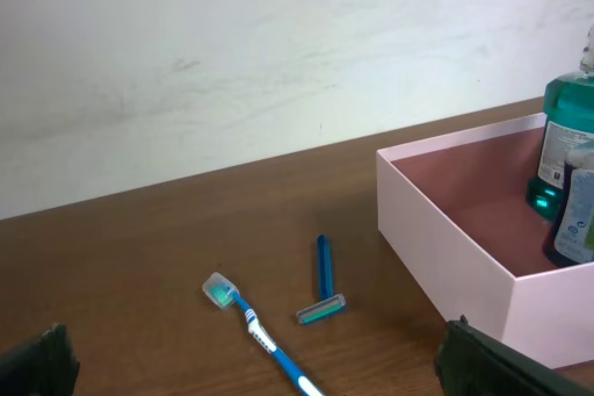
If a scanner moves across this frame left to right, which of the blue toothbrush near (221, 290) or the bottle near (587, 94) gets scanned earlier? Answer: the blue toothbrush
Spin the picture a full turn in its own plane. Which side of the bottle near (587, 94) is the blue toothbrush near (221, 290) on then, right or left? Answer: left
If this photo were rotated 180 degrees, which would then sit nearer the bottom edge, the blue toothbrush near (221, 290) or the bottle near (587, 94)? Answer: the bottle
